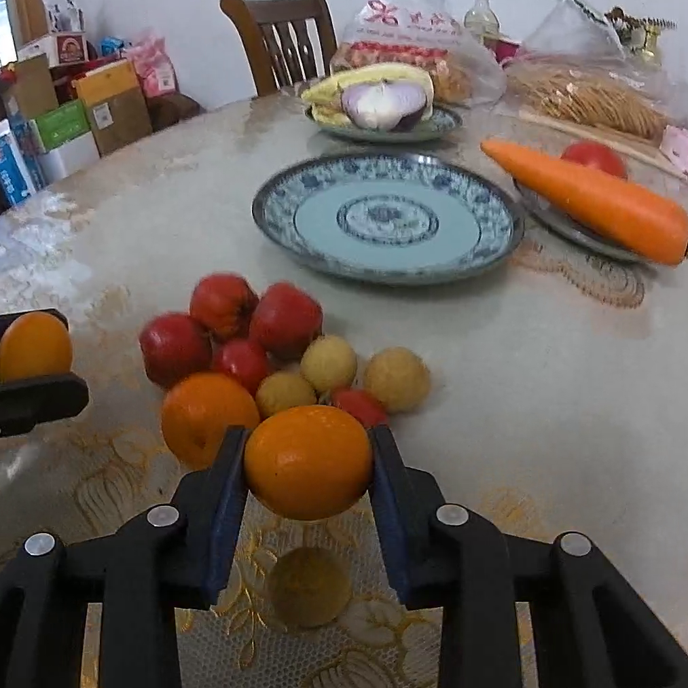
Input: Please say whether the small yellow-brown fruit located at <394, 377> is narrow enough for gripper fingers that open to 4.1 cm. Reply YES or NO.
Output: YES
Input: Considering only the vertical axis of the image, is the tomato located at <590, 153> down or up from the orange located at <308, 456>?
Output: Up
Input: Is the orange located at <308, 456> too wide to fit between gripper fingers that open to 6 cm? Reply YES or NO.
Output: NO
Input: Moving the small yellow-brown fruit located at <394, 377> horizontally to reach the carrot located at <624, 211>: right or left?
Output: Right
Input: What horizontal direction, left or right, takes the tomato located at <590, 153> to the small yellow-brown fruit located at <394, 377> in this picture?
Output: Left
